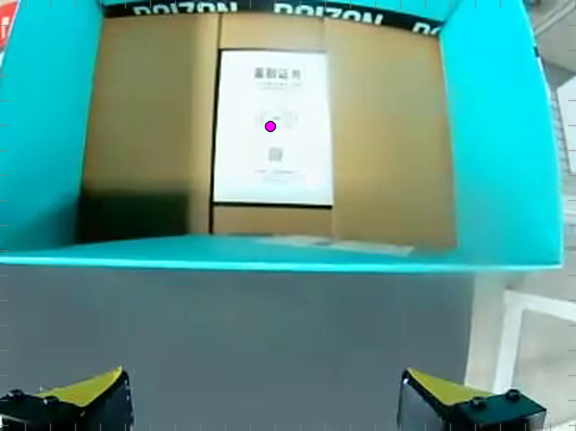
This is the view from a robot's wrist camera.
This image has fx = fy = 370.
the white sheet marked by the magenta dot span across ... 111 mm
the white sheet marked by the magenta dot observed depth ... 347 mm
